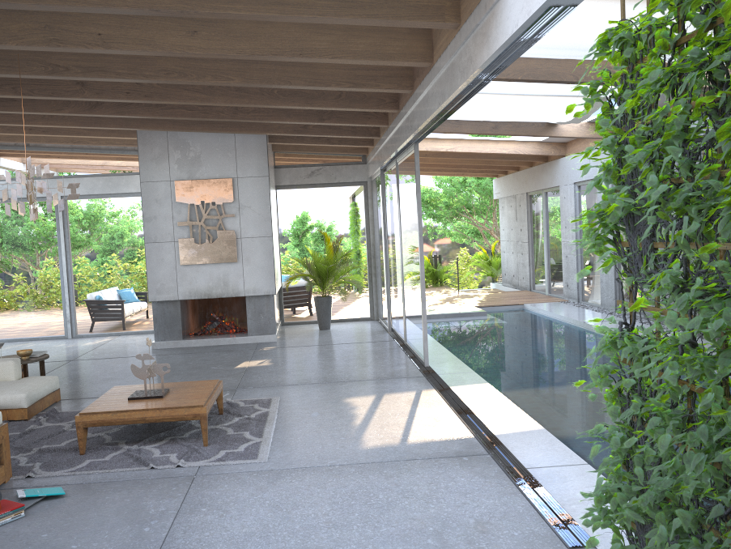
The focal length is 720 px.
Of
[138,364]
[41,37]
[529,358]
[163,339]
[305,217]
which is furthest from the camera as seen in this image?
[305,217]

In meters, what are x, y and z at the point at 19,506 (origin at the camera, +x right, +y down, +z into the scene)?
(-2.18, 1.46, 4.47)

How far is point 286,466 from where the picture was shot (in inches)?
207

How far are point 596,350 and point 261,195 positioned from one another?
366 inches

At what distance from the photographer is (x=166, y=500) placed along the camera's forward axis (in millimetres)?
4672

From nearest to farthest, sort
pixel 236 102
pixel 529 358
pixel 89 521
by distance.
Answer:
pixel 89 521, pixel 236 102, pixel 529 358

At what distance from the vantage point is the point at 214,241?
1148cm

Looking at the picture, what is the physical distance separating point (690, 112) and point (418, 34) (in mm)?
4464

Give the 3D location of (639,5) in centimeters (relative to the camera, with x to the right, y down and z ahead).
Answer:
(241, -236, 635)

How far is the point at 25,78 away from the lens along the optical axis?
8333mm

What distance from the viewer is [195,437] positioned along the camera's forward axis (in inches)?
241

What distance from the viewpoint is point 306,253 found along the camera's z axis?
13.8 meters

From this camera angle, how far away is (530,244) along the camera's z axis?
1800 cm

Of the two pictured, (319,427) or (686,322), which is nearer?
(686,322)

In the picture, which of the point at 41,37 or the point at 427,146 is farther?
the point at 427,146

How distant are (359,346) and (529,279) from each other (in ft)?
28.3

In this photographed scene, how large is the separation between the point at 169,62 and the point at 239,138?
4.15 meters

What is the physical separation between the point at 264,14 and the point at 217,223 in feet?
22.0

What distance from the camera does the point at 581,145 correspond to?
14.5 meters

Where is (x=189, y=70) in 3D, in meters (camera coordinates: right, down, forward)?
(-1.81, -2.09, 7.33)

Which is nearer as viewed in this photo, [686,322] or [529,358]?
[686,322]

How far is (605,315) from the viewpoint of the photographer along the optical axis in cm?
1276

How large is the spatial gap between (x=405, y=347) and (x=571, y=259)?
6.22 metres
